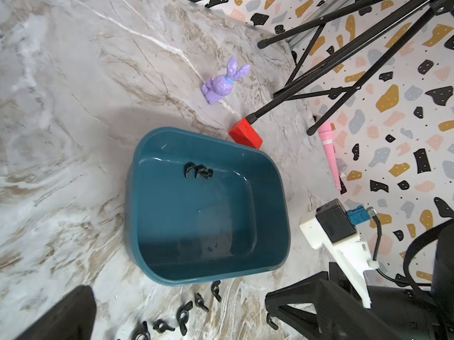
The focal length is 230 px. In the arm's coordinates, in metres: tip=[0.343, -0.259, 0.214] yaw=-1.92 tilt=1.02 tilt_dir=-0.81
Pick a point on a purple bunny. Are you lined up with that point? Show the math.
Purple bunny: at (217, 88)
Spot straight below the gripper: (96, 279)
Error right in the picture: about 0.130 m
Error up in the picture: about 0.266 m
Picture right, in the arm's axes = (cos(yaw), sin(yaw)) = (cos(-1.92), sin(-1.92)) = (-0.342, -0.940)
Picture up, in the arm's axes = (-sin(yaw), cos(yaw)) = (0.940, -0.342)
Move = error right * picture right + error up * picture up = 0.130 * (-0.342, -0.940) + 0.266 * (0.940, -0.342) = (0.206, -0.213) m
Goal = tip + move = (0.343, -0.259) + (0.206, -0.213) = (0.549, -0.472) m
Distance to move = sqrt(0.206^2 + (-0.213)^2) = 0.296 m
Lined up (within 0.02 m)? 0.296 >= 0.02, so no
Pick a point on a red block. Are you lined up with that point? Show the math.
Red block: at (244, 135)
Spot straight below the gripper: (96, 279)
Error right in the picture: about 0.201 m
Error up in the picture: about 0.213 m
Picture right, in the arm's axes = (cos(yaw), sin(yaw)) = (cos(-1.92), sin(-1.92)) = (-0.342, -0.940)
Picture up, in the arm's axes = (-sin(yaw), cos(yaw)) = (0.940, -0.342)
Move = error right * picture right + error up * picture up = 0.201 * (-0.342, -0.940) + 0.213 * (0.940, -0.342) = (0.131, -0.262) m
Goal = tip + move = (0.343, -0.259) + (0.131, -0.262) = (0.474, -0.521) m
Distance to move = sqrt(0.131^2 + (-0.262)^2) = 0.293 m
Lined up (within 0.02 m)? 0.293 >= 0.02, so no
